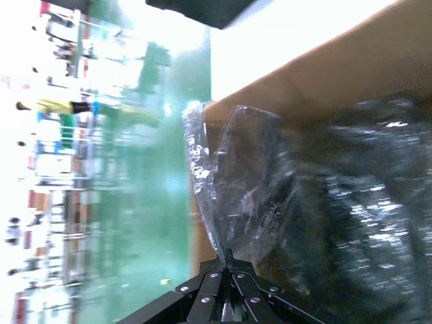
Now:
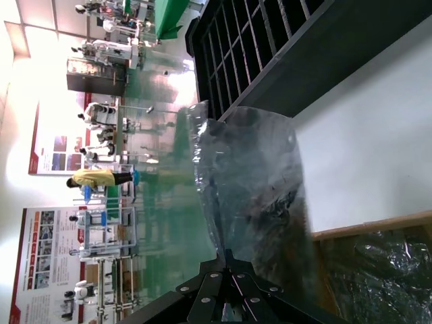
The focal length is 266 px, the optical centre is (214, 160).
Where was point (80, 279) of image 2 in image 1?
[28, 206]
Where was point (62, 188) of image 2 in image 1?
[11, 110]
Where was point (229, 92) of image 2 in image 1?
out of view
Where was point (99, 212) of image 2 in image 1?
[52, 141]
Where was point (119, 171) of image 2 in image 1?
[78, 100]
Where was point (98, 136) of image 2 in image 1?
[54, 53]
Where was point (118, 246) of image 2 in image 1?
[70, 178]
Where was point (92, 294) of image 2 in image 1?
[39, 222]
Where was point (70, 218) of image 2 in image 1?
[18, 143]
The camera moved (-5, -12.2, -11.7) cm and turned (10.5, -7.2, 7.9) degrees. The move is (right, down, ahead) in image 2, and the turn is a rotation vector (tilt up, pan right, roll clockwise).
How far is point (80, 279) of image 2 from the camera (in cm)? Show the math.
Match in image 1: (28, 206)
Lens distortion: small
Without the rotation = (28, 206) rotated by (-10.5, 7.2, -7.9) degrees = (76, 276)
Disparity in x = 76 - 80 = -4 px, too small to triangulate
Estimated depth ~ 610.9 cm
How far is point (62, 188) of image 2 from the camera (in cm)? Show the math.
Match in image 1: (11, 110)
Lens distortion: small
Without the rotation = (11, 110) rotated by (-10.5, 7.2, -7.9) degrees = (60, 185)
Disparity in y = 185 - 188 = -3 px, too small to triangulate
Estimated depth ~ 639.7 cm
